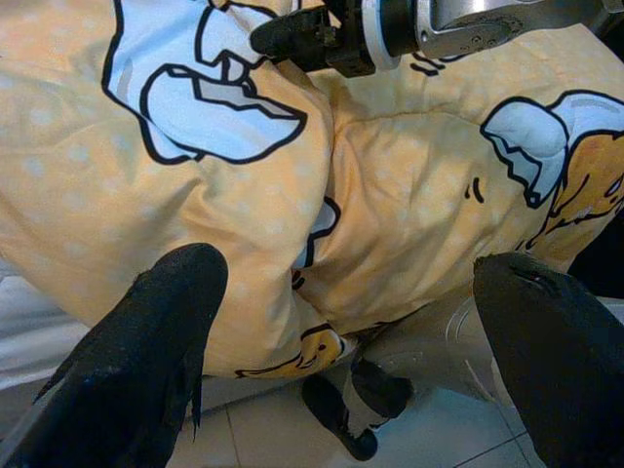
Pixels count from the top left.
**I want to know how far the surface at <237, 251> is from the surface at <174, 399>.**
roughly 0.188 m

**Compute the depth of the surface at <321, 171> in camera coordinates.**
roughly 0.288 m

**Estimate how far the surface at <150, 26> lies from the surface at <321, 171> in the physical scene.**
roughly 0.194 m

**How far is the surface at <375, 401> away from the surface at <237, 424>?**
roughly 0.299 m

**How far away from the viewer does the surface at <237, 251> sit?**
roughly 0.257 m

